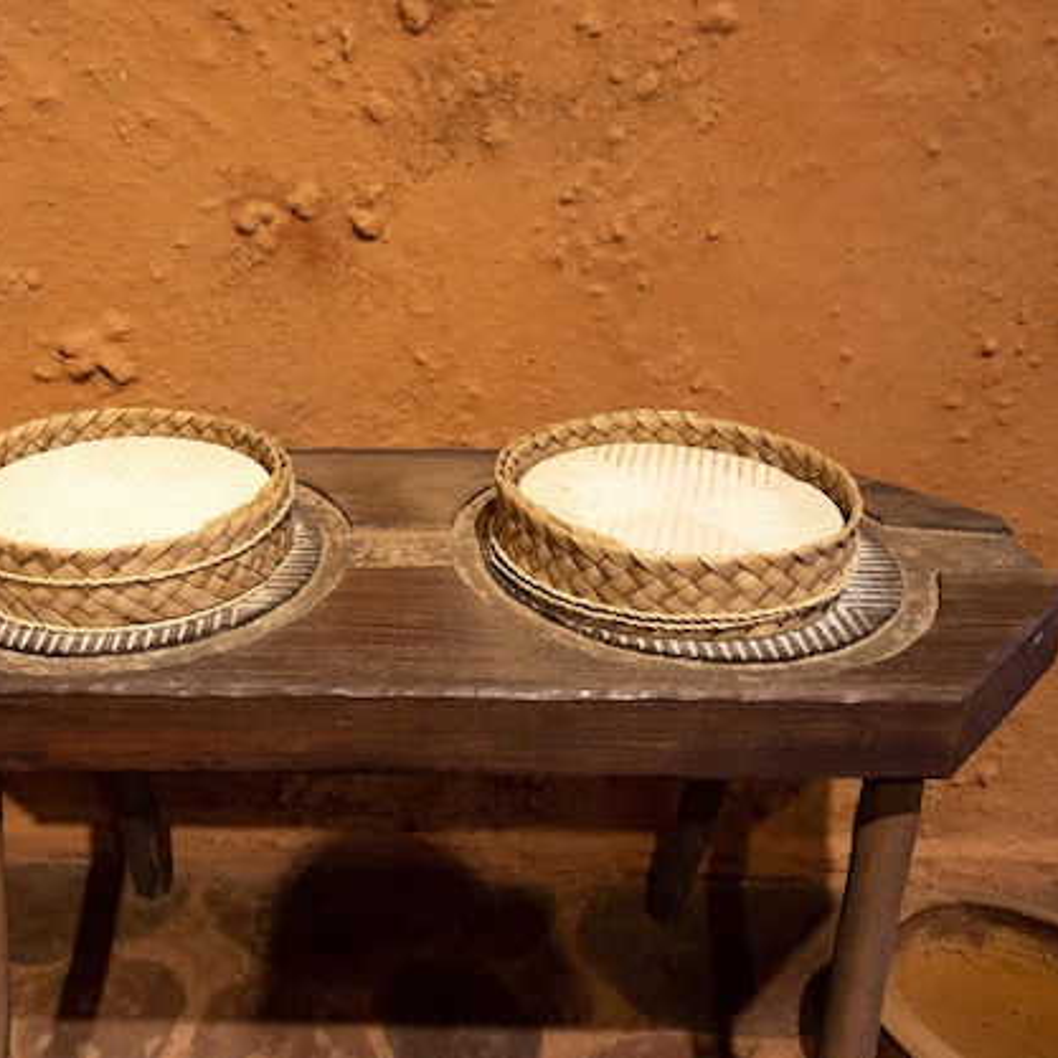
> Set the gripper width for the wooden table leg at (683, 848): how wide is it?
46 mm
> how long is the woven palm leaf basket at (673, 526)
239 mm
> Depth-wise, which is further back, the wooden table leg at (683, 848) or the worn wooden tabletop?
the wooden table leg
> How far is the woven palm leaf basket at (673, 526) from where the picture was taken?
973 mm
